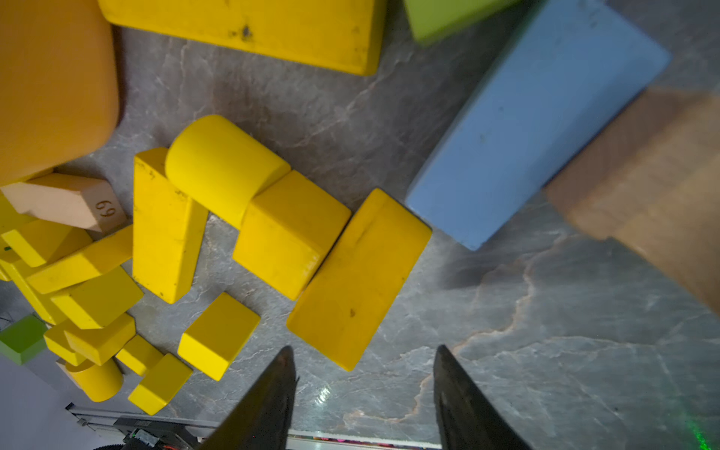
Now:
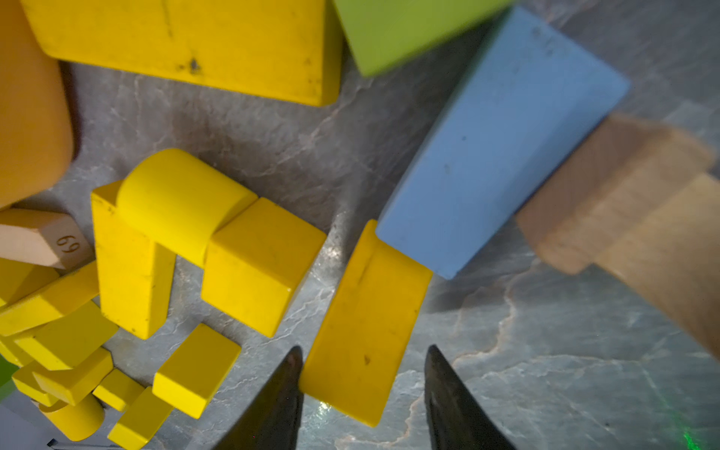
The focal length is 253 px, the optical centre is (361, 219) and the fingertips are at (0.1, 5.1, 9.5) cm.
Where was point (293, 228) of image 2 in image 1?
[322, 199]
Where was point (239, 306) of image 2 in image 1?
[269, 268]
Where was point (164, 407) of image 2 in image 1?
[184, 371]
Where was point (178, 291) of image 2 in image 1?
[204, 260]
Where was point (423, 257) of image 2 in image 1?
[449, 228]
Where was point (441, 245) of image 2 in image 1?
[469, 216]
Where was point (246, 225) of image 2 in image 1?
[281, 192]
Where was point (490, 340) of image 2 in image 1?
[506, 318]
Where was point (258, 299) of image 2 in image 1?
[287, 263]
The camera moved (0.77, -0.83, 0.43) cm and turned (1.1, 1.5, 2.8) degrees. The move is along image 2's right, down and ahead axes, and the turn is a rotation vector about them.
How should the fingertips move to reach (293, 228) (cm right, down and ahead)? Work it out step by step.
Match in image 1: (322, 199)
Lens distortion: small
Corrected for the turn = (322, 199) rotated by (-1.1, -1.5, -2.8) degrees = (314, 206)
Parallax in y = 206 − 228 = -22 px
Pixels from centre = 206 − 219 = -13 px
Depth = (focal length × move down − pixels from centre × move ahead) ÷ parallax = (253 × (-0.83) − (-13) × 0.43) ÷ (-22) = (-209.99 − (-5.59)) ÷ (-22) = -204.4 ÷ (-22) = 9.3 cm
Right of the camera = (x − centre x) × depth ÷ focal length = (293 − 361) × 9.3 ÷ 253 = -2.5 cm
Down from the camera = (y − centre y) × depth ÷ focal length = (228 − 219) × 9.3 ÷ 253 = 0.3 cm
From the fingertips = (right, down, depth) − fingertips = (-2.5, 0.3, 9.3) − (0.1, 5.1, 9.5) = (-2.6, -4.8, -0.2) cm
Would the fingertips close on that exact spot? no
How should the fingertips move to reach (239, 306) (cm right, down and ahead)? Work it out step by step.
Match in image 1: (269, 268)
Lens distortion: small
Corrected for the turn = (269, 268) rotated by (-1.1, -1.5, -2.8) degrees = (264, 278)
Parallax in y = 278 − 306 = -28 px
Pixels from centre = 278 − 219 = 59 px
Depth = (focal length × move down − pixels from centre × move ahead) ÷ parallax = (253 × (-0.83) − 59 × 0.43) ÷ (-28) = (-209.99 − 25.37) ÷ (-28) = -235.36 ÷ (-28) = 8.4 cm
Right of the camera ≈ -4.0 cm
Down from the camera ≈ 2.7 cm
From the fingertips = (right, down, depth) − fingertips = (-4.0, 2.7, 8.4) − (0.1, 5.1, 9.5) = (-4.1, -2.4, -1.1) cm
Would the fingertips close on that exact spot? no
